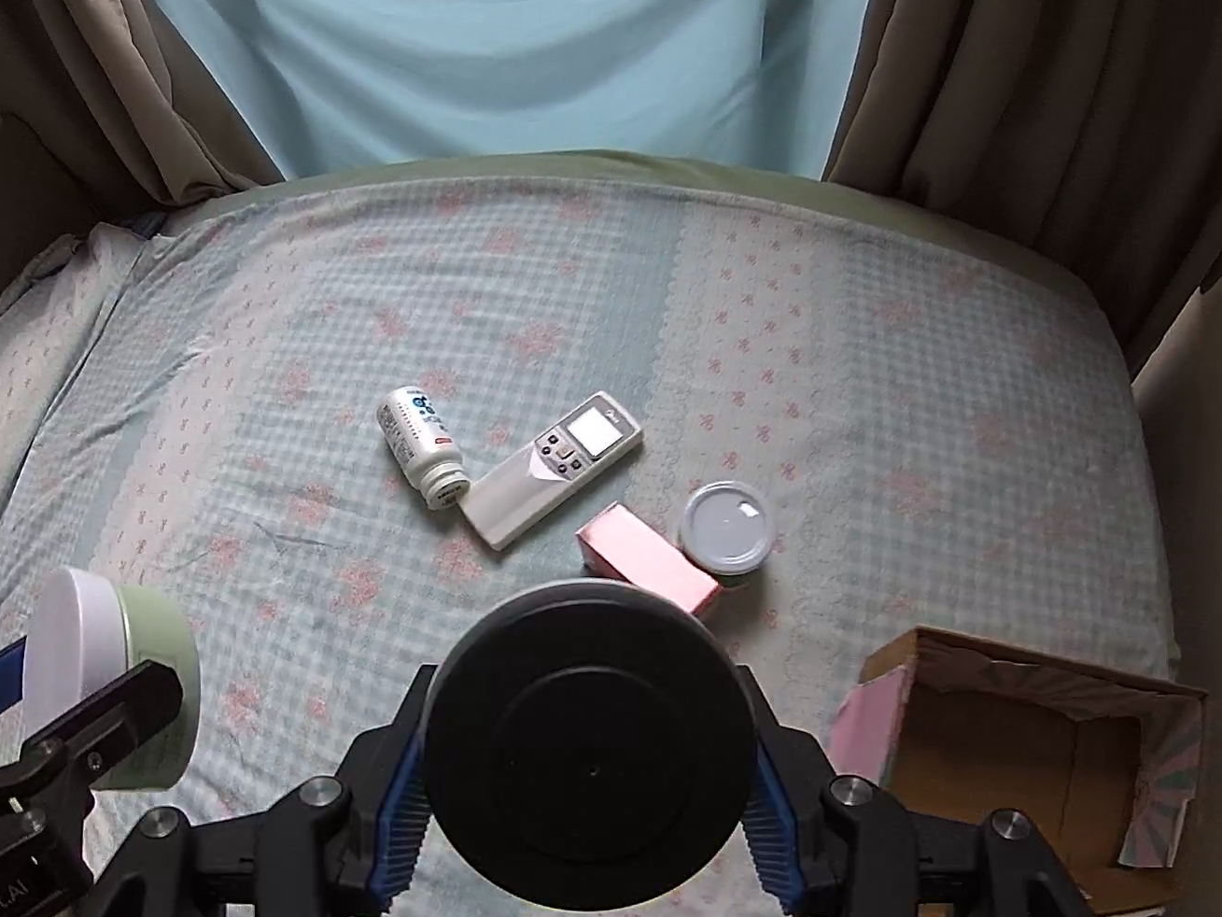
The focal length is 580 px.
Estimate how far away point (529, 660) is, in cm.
7.8
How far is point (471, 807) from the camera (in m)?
0.075
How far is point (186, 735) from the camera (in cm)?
13.1
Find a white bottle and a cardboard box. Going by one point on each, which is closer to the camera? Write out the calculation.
White bottle: at (416, 433), depth ≈ 44.5 cm
Cardboard box: at (961, 724), depth ≈ 34.5 cm
Comparison: 34.5 < 44.5
Answer: cardboard box
